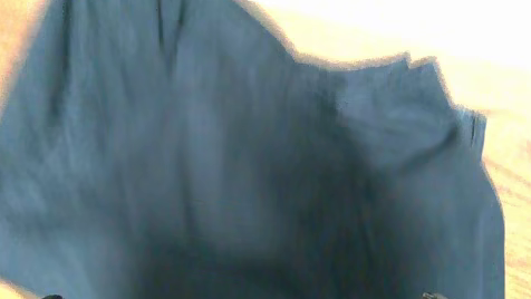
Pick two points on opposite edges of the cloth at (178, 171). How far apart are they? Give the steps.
Actual size ≈ 40.8 cm
Edges: (2, 110), (503, 285)
Size in pixels = √((503 − 2)² + (285 − 110)²) = 531 px
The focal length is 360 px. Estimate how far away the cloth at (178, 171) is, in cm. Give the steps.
Depth = focal length × actual size / size in pixels = 360 × 40.8 / 531 = 27.7 cm
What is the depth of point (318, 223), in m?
0.261
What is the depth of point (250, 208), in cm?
26.6
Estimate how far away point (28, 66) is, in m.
0.320
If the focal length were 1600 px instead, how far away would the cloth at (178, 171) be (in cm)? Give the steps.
Depth = focal length × actual size / size in pixels = 1600 × 40.8 / 531 = 122.9 cm
